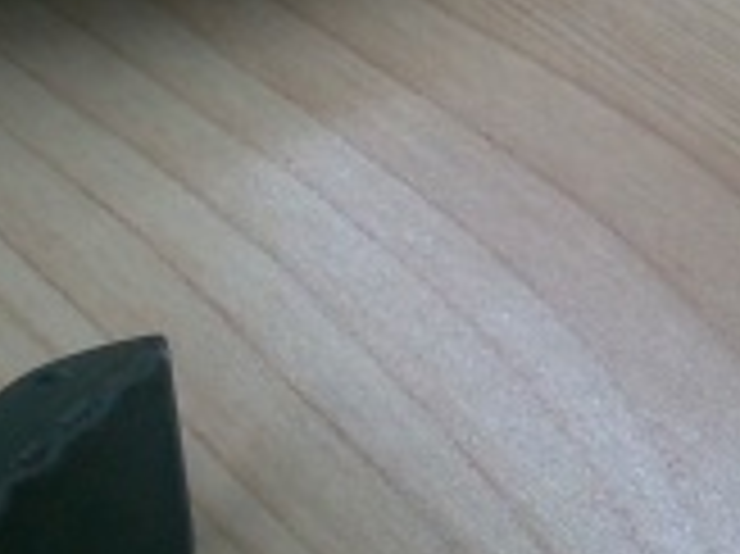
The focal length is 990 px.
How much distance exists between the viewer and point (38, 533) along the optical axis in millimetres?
65

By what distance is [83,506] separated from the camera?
0.227 feet

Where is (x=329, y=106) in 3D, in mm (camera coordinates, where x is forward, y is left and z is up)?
(125, 4, 21)

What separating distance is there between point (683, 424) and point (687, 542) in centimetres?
1.2

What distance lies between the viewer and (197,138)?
126 mm

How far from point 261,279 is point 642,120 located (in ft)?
0.158

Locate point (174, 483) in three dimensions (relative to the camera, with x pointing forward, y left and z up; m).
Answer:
(0.089, 0.016, -0.018)

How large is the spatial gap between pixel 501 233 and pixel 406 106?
0.022m

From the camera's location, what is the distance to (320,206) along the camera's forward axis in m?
0.118

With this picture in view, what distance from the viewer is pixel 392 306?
11.0 centimetres

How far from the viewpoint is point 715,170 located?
0.364 ft

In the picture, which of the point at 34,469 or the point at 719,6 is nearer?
the point at 34,469

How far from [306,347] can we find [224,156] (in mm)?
28

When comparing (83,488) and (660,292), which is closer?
(83,488)

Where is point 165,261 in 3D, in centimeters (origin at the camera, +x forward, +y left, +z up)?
(11.8, 2.2, 0.2)

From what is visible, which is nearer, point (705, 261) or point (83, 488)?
point (83, 488)

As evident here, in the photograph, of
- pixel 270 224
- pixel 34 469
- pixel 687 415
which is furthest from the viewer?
pixel 270 224

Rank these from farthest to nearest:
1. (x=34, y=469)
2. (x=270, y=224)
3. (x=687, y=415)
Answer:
(x=270, y=224), (x=687, y=415), (x=34, y=469)

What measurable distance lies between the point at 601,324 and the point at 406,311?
2.1cm

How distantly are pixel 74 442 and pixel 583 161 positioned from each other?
0.068 m

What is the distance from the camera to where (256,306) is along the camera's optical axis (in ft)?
0.370

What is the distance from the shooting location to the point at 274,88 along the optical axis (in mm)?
128

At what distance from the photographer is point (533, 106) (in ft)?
0.393
